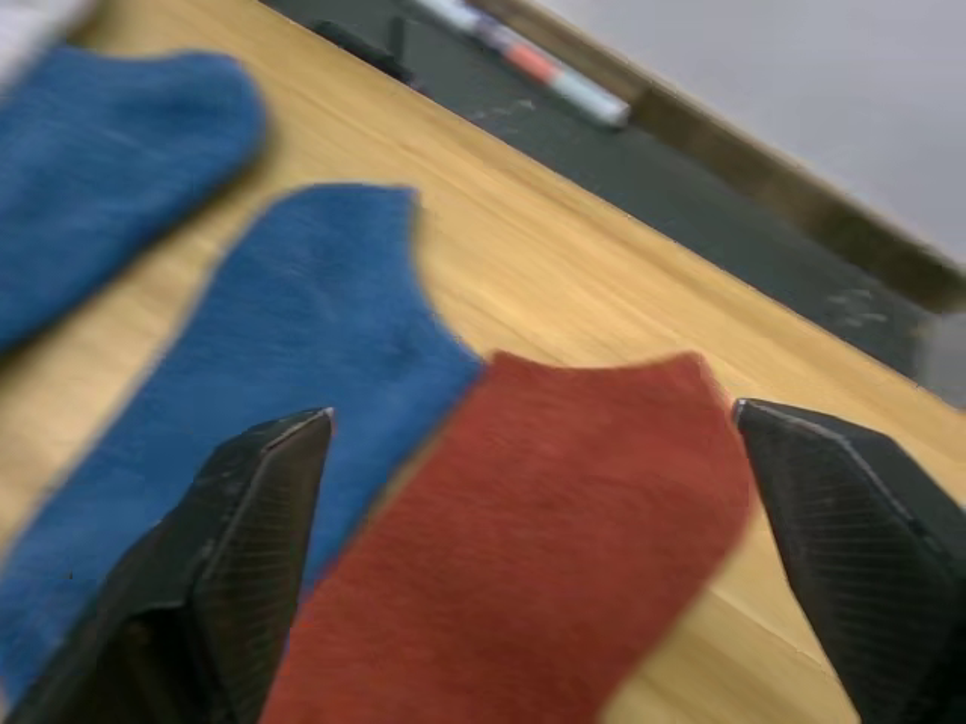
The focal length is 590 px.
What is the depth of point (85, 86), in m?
0.221
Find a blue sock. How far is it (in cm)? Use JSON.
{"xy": [115, 144], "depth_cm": 21.3}
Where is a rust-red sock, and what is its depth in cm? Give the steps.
Pixel: (575, 509)
Endpoints: (409, 484), (637, 660)
Size in the image = sqrt((637 - 409)**2 + (660 - 484)**2) = 288 px
Physical size ~ 8.1 cm
Depth = focal length * physical size / size in the image = 590 * 8.1 / 288 = 16.6 cm
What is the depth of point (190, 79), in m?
0.226
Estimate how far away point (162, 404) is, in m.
0.174
